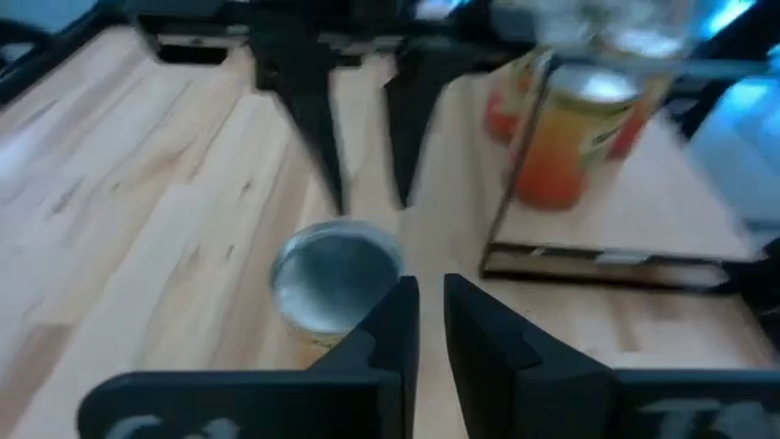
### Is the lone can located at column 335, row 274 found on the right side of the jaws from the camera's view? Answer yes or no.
No

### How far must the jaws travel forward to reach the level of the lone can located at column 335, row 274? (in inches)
3.2

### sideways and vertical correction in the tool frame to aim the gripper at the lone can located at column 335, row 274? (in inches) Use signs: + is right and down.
(-1.6, 1.5)

